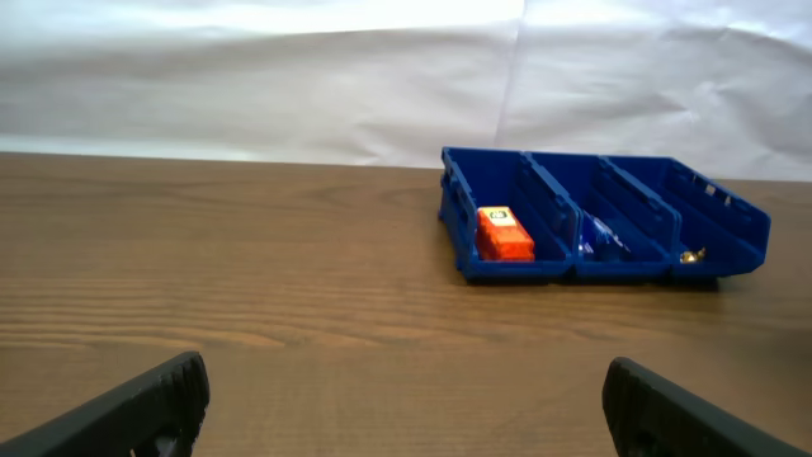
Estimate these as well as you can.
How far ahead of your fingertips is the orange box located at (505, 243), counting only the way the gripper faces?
27.5cm

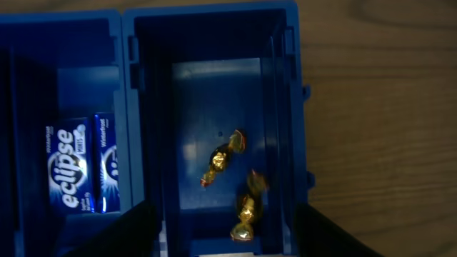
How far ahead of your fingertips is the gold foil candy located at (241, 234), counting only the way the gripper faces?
5.1cm

